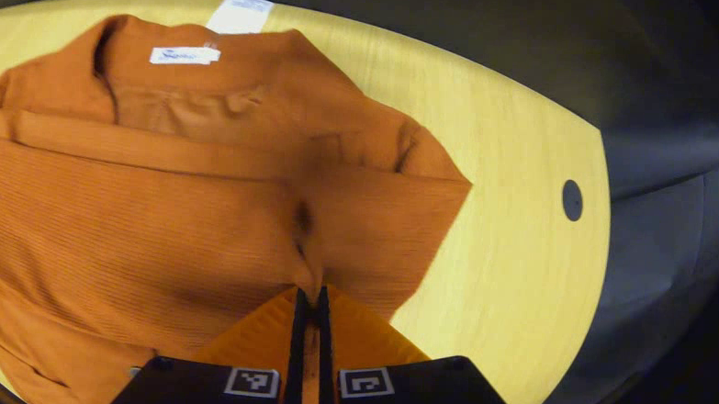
Can you tell how far point 137,111 is from the camera (inches)? Number only.
5.9
Would you say point 489,130 sits under 5 inches away from the camera?
Nope.
What's the range from the camera to point 162,142 (inches)? Number only.
5.6
Tell me by how much point 255,99 is farther from the camera than point 273,384. In inches, please. Number only.
4.4
Which object lies further away from the lens, point 275,384 or point 113,56?
point 113,56
Work out how far point 489,130 is from point 255,99. In inches, please. Number only.
8.2
Estimate how far point 162,142 lies from point 137,111 in the physical scene. In inches, please. Number only.
1.8
